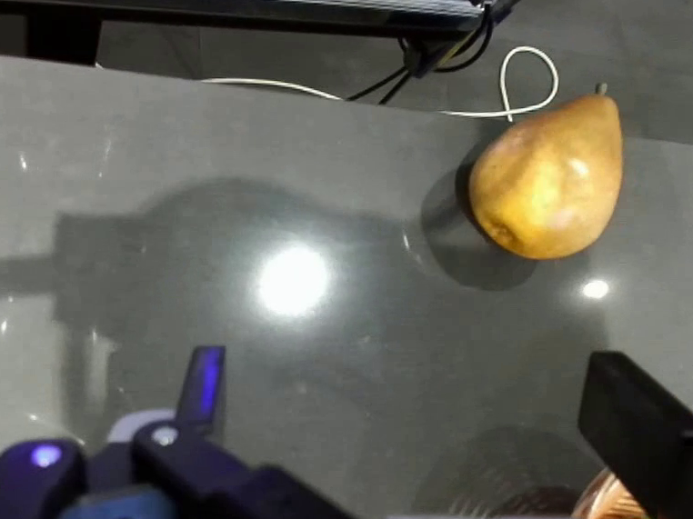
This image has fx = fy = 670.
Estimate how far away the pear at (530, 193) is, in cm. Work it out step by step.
Physical size ≈ 7.3 cm
Edge pixels: (475, 217), (622, 155)
Apparent size = √((622 - 475)² + (217 - 155)²) = 160 px
Depth = focal length · physical size / apparent size = 670 · 7.3 / 160 = 30.6 cm
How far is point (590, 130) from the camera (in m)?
0.313
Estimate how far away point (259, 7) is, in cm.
43.8
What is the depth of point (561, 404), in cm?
34.0
